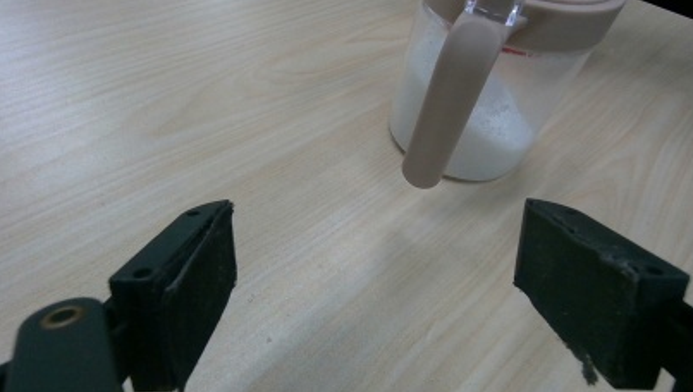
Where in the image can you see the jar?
(473, 107)

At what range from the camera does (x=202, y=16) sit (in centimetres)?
28.2

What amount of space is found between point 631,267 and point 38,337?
0.321ft

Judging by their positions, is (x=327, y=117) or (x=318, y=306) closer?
(x=318, y=306)

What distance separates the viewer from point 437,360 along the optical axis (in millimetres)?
137

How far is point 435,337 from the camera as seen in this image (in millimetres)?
142

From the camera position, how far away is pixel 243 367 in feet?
0.418

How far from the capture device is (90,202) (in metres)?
0.163

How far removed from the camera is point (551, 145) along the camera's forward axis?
230mm

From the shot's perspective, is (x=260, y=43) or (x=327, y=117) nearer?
(x=327, y=117)

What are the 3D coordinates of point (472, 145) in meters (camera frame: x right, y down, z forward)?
(0.060, -0.024, 0.179)

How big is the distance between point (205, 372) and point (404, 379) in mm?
68

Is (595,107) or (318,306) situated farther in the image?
(595,107)

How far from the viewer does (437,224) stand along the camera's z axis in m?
0.179

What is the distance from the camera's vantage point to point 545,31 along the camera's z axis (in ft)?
0.434

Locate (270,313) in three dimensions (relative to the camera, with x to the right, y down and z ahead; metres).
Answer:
(-0.028, 0.044, 0.141)

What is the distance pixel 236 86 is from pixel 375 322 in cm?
16.5

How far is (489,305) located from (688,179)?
6.86 inches
